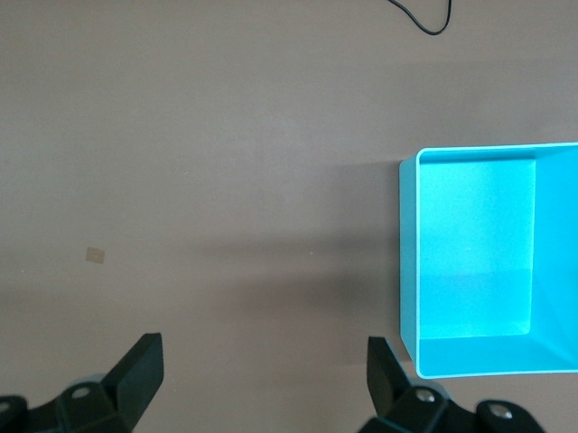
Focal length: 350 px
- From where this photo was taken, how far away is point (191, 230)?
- 22.1 inches
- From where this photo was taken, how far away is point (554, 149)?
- 18.4 inches
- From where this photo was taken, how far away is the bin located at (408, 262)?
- 20.1 inches
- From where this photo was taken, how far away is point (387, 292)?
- 22.5 inches
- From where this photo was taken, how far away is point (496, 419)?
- 3.7 inches
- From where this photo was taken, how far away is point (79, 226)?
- 22.0 inches
